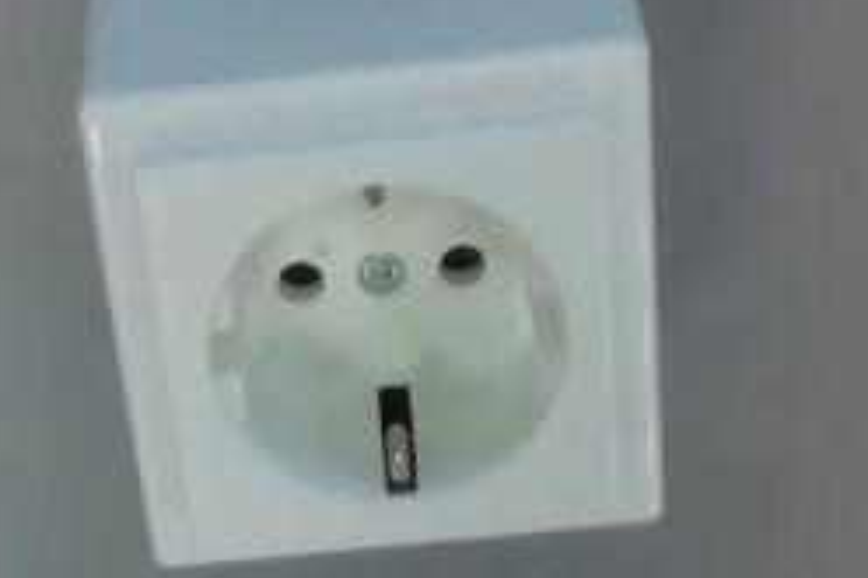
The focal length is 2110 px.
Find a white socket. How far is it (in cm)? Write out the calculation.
Pixel: (365, 138)
Endpoints: (106, 262), (649, 206)
Span in pixels = √((649 − 106)² + (262 − 206)²) = 546 px
True span ≈ 5.9 cm
Distance = focal length × true span / span in pixels = 2110 × 5.9 / 546 = 22.8 cm
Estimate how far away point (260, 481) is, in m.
0.241
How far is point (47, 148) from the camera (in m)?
0.274
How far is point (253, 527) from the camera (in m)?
0.244
